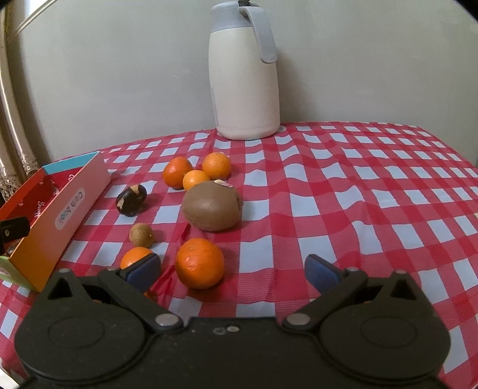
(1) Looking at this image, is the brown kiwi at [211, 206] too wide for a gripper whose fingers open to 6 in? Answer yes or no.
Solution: no
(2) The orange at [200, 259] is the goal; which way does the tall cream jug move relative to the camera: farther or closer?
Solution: closer
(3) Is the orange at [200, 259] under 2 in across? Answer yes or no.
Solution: yes
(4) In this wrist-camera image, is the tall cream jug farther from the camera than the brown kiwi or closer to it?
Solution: farther
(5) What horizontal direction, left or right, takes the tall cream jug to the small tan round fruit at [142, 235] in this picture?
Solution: left
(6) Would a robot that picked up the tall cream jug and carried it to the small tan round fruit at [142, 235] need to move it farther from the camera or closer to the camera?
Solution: closer
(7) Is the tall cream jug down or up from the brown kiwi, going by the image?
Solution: up
